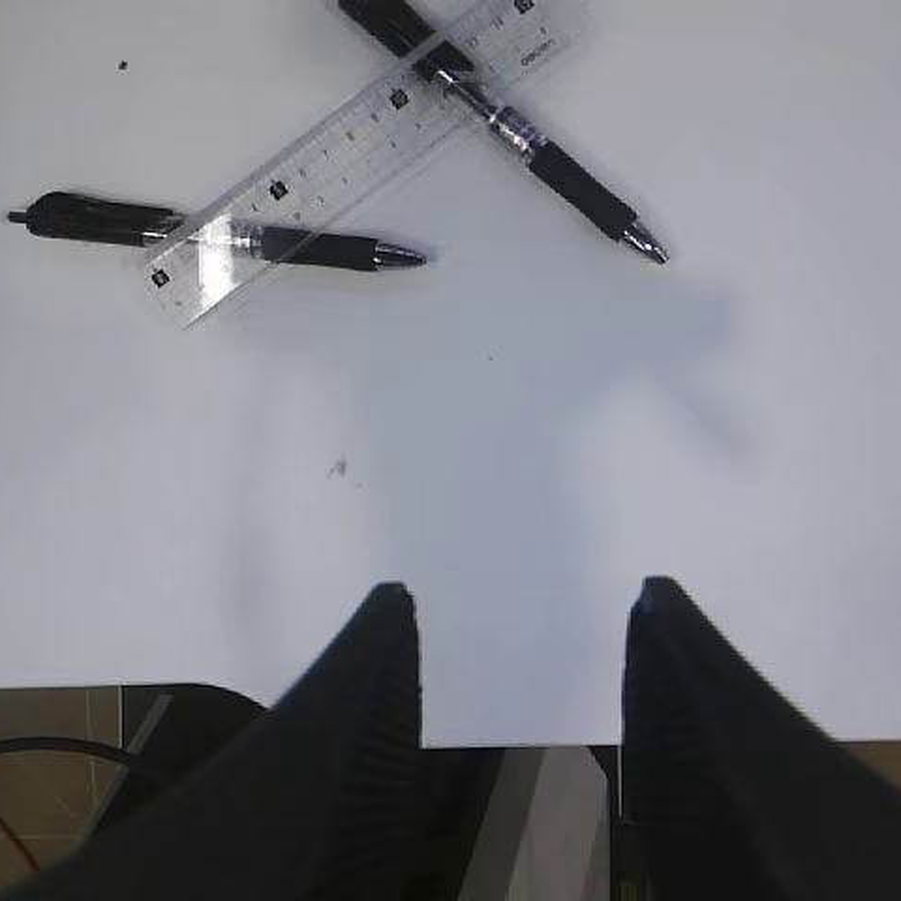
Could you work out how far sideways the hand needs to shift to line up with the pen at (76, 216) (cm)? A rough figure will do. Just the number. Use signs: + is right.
-15
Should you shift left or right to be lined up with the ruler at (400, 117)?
left
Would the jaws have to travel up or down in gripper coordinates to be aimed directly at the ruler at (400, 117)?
up
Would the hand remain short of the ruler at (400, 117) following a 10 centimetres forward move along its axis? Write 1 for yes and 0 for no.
1
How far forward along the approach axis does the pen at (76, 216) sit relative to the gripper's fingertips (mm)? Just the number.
220
